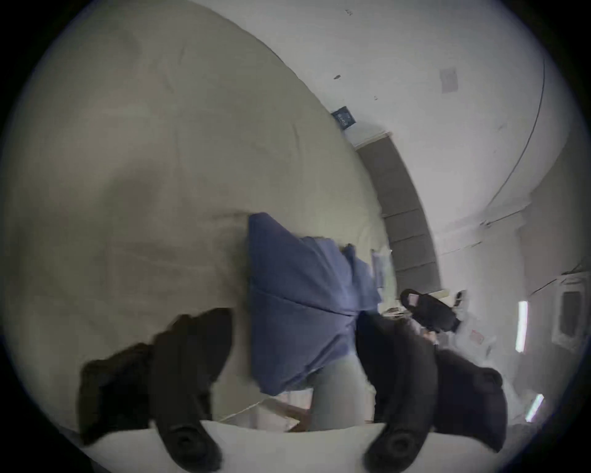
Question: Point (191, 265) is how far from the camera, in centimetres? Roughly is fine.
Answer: I'd say 12 cm.

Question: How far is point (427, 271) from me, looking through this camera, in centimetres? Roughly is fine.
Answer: Point (427, 271) sits about 76 cm away.

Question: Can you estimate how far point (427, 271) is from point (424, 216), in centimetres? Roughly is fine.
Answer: Around 31 cm.

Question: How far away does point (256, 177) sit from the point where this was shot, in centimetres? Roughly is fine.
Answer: The depth is 21 cm.

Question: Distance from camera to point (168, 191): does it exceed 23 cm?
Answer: No.

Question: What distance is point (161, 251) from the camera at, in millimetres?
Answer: Roughly 106 mm.

